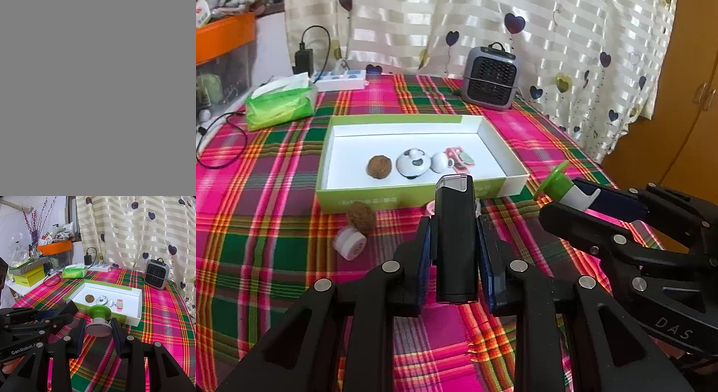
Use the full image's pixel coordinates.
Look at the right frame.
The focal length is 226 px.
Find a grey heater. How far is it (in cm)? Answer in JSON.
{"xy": [490, 83], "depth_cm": 45.5}
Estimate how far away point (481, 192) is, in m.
0.258
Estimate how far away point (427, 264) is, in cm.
9.0
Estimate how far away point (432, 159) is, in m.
0.284
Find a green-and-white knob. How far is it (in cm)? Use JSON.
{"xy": [558, 186], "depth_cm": 12.2}
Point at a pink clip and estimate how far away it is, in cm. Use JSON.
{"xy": [459, 160], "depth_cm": 29.0}
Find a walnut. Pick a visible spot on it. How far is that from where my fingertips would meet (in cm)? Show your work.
Where the fingertips would meet: pixel (452, 223), depth ≈ 13.1 cm
Walnut: pixel (379, 167), depth ≈ 24.8 cm
Forward = object depth - fingertip depth = 24.8 - 13.1 = 11.7 cm
Right of the fingertips ≈ -8.4 cm
Down from the fingertips ≈ -3.2 cm
Straight-line distance = sqrt(forward^2 + right^2 + down^2) = sqrt(11.7^2 + (-8.4)^2 + (-3.2)^2) = 14.8 cm
